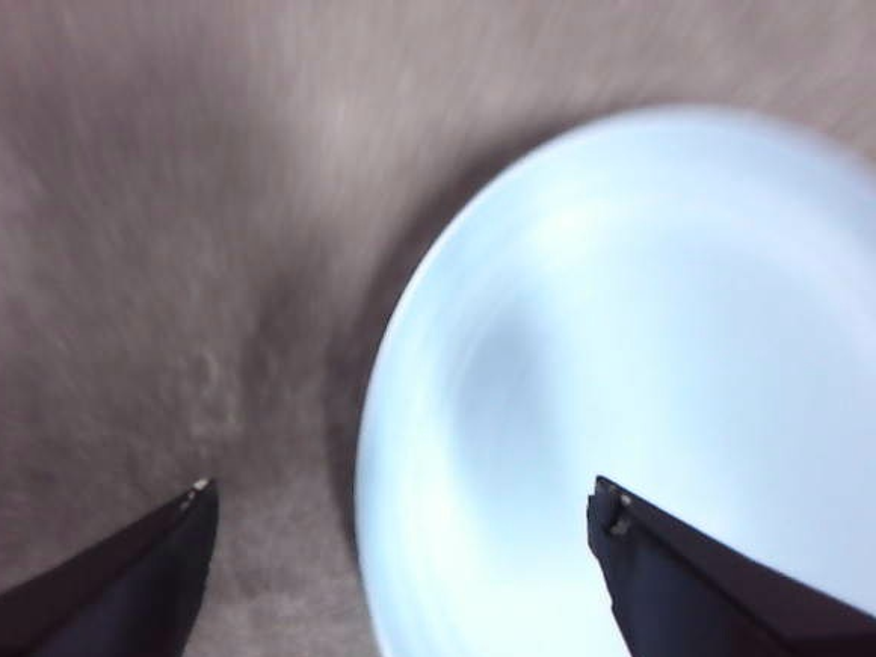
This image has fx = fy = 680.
Question: If I want the fingers aimed exactly at the plate at column 642, row 313, how do I shift them without going forward, in mm?
Answer: For a straight-on approach to the plate at column 642, row 313, shift the end effector 72mm to the right and 14mm up.

Question: Estimate how far from the lens the plate at column 642, row 313 is. In mm, please.
Answer: In camera coordinates, the plate at column 642, row 313 has a depth of 206mm.

